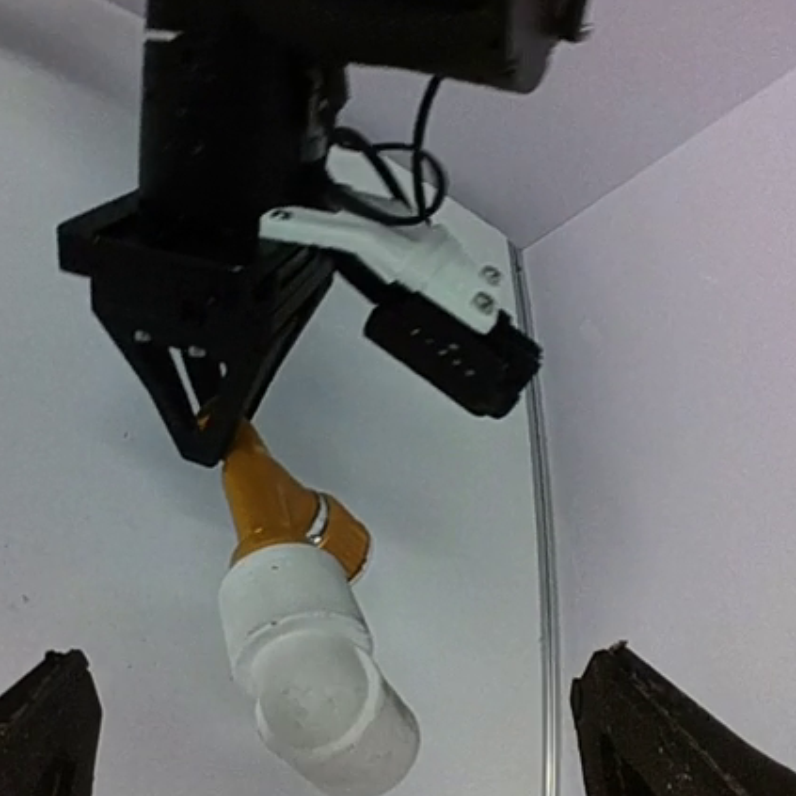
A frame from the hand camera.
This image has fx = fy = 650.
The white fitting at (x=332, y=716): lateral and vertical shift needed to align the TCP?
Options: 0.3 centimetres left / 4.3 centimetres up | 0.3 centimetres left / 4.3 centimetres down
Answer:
0.3 centimetres left / 4.3 centimetres down
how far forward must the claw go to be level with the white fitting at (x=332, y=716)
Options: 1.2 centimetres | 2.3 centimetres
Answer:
2.3 centimetres
